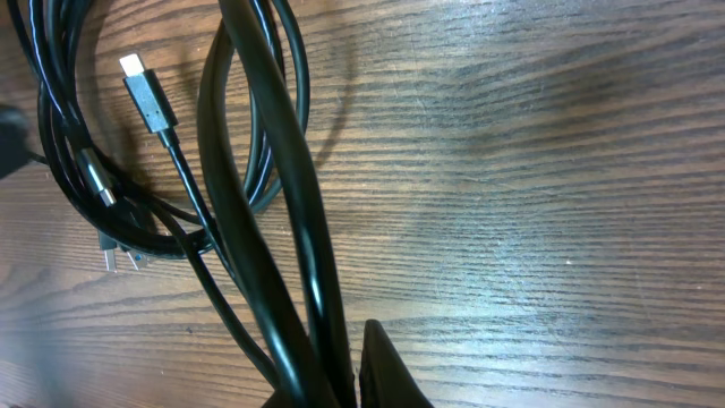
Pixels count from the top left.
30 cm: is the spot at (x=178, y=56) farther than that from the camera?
no
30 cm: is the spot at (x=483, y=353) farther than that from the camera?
no
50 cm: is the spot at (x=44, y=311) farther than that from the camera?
no
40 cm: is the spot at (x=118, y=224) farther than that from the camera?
no
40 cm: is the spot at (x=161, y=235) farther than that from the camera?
no
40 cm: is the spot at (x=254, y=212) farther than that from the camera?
no
